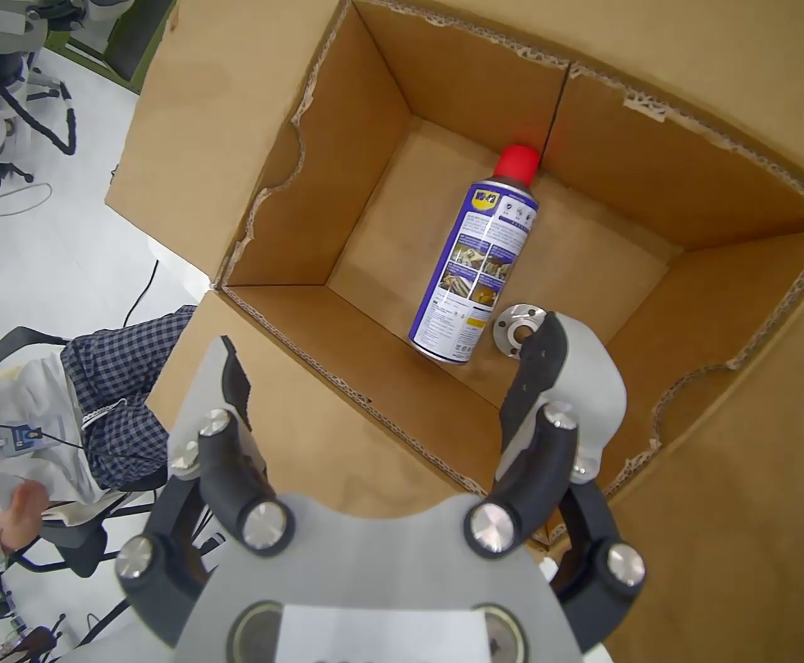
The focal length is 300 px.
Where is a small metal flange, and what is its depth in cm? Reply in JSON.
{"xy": [511, 322], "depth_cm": 29.9}
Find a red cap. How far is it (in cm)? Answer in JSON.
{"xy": [517, 164], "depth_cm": 24.4}
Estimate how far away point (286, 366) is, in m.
0.217
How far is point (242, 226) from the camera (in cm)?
22.7
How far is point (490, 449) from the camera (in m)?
0.238
